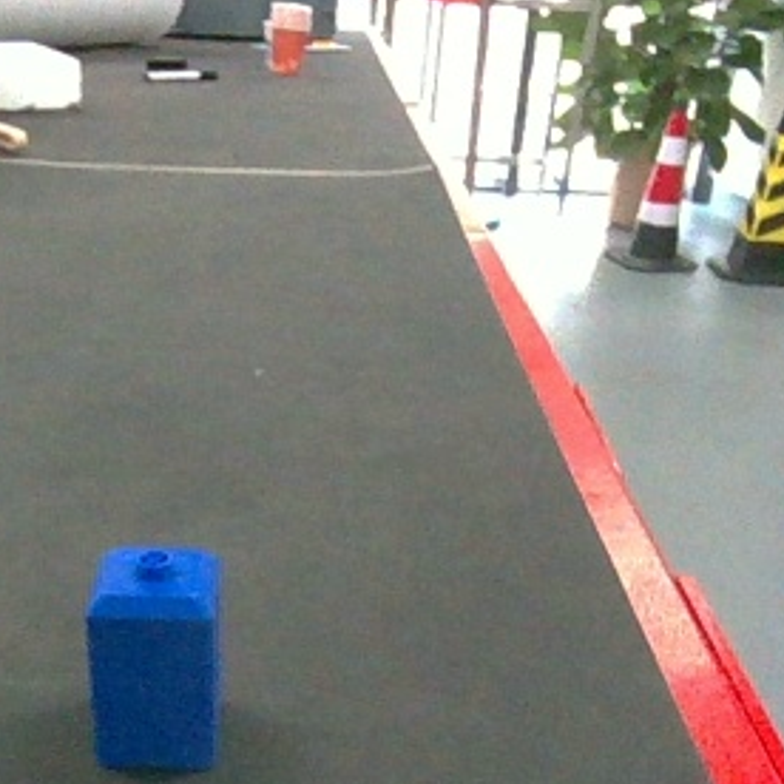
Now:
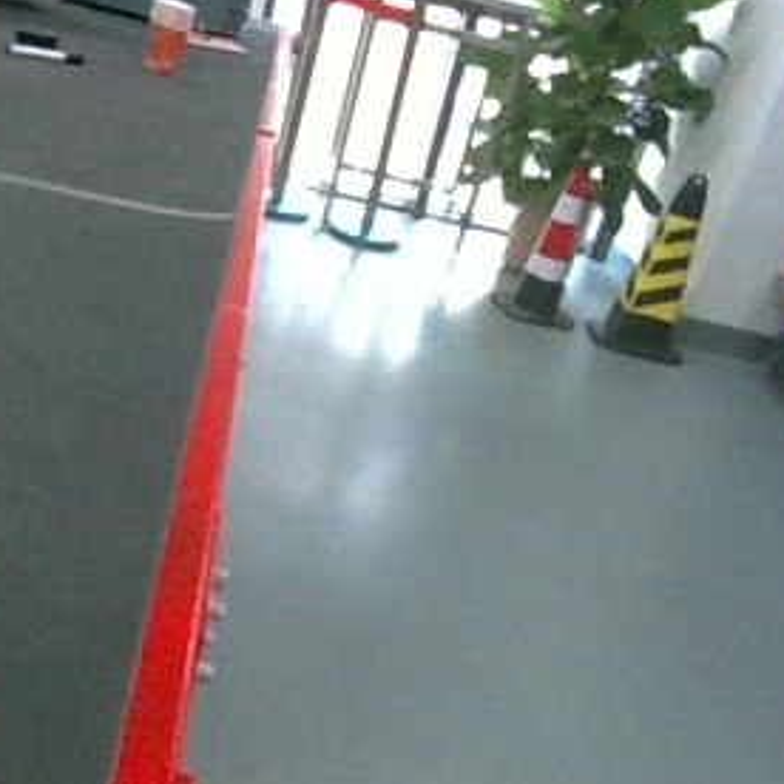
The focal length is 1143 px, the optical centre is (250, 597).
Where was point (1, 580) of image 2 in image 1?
[421, 456]
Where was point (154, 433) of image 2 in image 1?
[475, 335]
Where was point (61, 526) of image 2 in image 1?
[443, 412]
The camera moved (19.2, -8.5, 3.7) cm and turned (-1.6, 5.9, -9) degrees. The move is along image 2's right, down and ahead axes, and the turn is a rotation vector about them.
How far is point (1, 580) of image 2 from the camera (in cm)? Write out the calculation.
Match in image 1: (421, 456)
Lens distortion: small
Corrected for the turn = (421, 456) rotated by (1.6, -5.9, 9) degrees = (325, 444)
Parallax in x = 325 − 1 = 324 px
Pixels from centre = 325 − 250 = 75 px
Depth = (focal length × move right − pixels from centre × move ahead) ÷ parallax = (1143 × 19.2 − 75 × 3.7) ÷ 324 = (21945.6 − 277.5) ÷ 324 = 21668.1 ÷ 324 = 66.9 cm
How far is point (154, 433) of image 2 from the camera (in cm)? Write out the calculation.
Match in image 1: (475, 335)
Lens distortion: small
Corrected for the turn = (475, 335) rotated by (1.6, -5.9, 9) degrees = (396, 335)
Parallax in x = 396 − 154 = 242 px
Pixels from centre = 396 − 250 = 146 px
Depth = (focal length × move right − pixels from centre × move ahead) ÷ parallax = (1143 × 19.2 − 146 × 3.7) ÷ 242 = (21945.6 − 540.2) ÷ 242 = 21405.4 ÷ 242 = 88.5 cm
